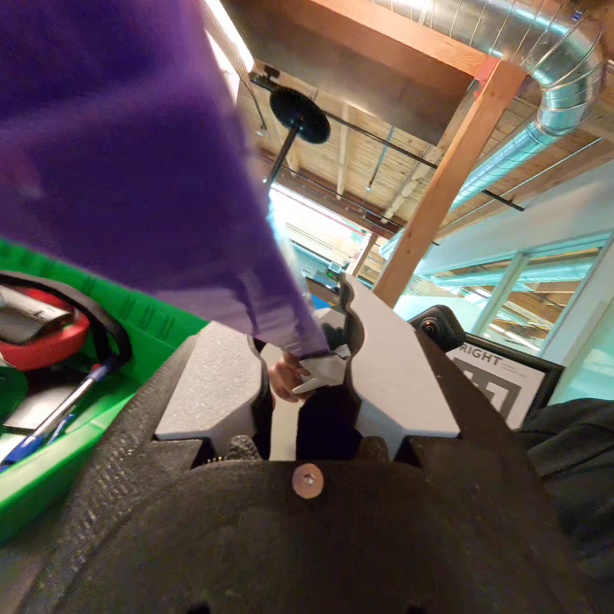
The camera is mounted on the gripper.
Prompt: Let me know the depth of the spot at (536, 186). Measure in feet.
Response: 9.6

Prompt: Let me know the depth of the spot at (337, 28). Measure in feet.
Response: 6.3

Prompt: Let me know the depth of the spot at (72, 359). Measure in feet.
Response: 0.8

